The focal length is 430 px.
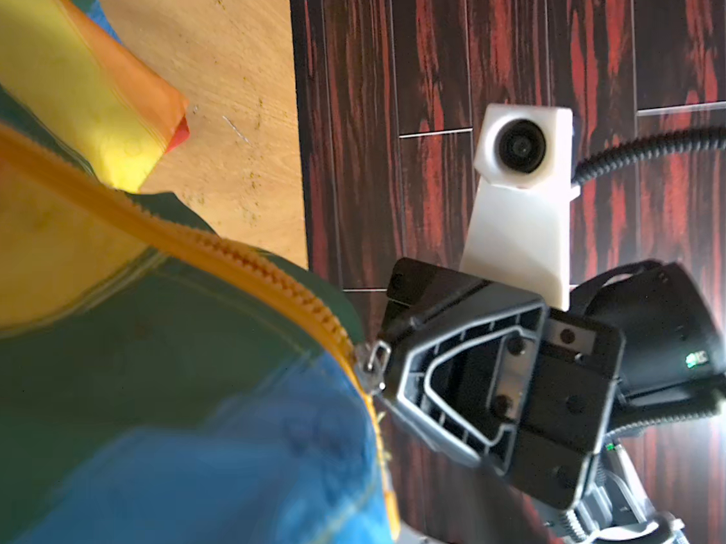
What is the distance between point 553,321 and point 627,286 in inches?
3.30

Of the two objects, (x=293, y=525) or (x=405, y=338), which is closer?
(x=293, y=525)

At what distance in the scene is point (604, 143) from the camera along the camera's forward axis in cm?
58.8

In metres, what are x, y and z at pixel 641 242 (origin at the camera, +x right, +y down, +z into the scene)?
(0.398, -0.041, 0.598)

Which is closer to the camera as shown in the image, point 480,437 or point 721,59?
point 480,437

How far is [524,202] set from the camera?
0.18 m

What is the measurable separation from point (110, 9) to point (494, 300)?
1.122 feet

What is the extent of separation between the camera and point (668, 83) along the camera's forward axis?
1.830 ft

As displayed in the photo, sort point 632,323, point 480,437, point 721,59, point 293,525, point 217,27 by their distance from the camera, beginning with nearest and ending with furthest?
point 293,525
point 480,437
point 632,323
point 217,27
point 721,59

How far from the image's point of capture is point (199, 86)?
1.369ft

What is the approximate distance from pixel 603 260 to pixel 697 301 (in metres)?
0.45

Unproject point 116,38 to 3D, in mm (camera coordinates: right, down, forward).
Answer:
(-179, -160, 310)

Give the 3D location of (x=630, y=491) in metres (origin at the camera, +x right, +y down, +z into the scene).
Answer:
(0.165, 0.125, 0.270)

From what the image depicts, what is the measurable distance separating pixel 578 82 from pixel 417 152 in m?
0.24

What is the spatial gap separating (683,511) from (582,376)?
2.284ft

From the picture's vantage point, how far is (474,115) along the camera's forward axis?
627mm

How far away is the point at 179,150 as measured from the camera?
0.39 metres

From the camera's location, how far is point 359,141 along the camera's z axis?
676 millimetres

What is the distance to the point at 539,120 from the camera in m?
0.16

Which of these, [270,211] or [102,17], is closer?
[102,17]

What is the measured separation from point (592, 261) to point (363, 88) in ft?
1.39

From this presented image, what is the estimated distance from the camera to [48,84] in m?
0.24

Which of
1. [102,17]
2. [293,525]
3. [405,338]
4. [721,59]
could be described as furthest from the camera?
[721,59]
